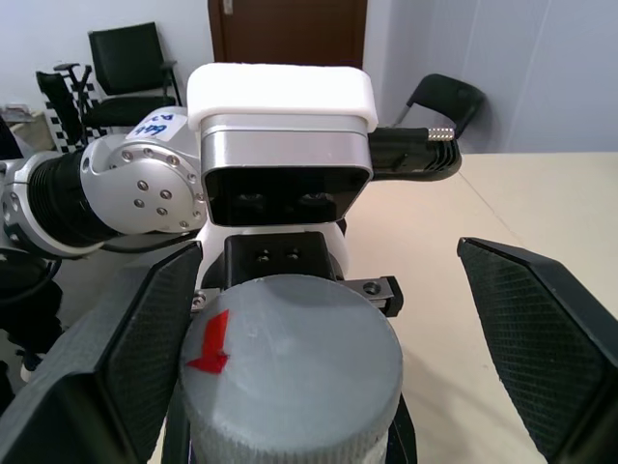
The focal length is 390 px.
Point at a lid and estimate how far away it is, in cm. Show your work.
Pixel: (290, 362)
Edge pixels: (180, 369), (403, 369)
Apparent span = 403 - 180 = 223 px
Actual span ~ 4.5 cm
Depth = focal length * actual span / apparent span = 390 * 4.5 / 223 = 7.9 cm
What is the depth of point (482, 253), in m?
0.09
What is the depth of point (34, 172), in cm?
21.8
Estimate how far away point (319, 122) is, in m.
0.10
